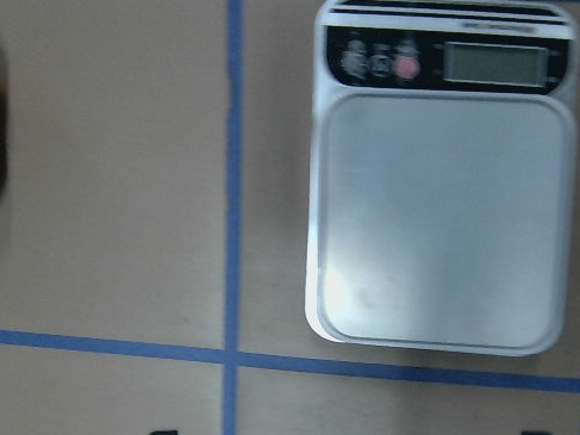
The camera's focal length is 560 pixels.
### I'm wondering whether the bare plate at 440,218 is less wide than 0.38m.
Yes.

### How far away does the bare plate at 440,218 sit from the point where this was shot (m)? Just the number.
0.334

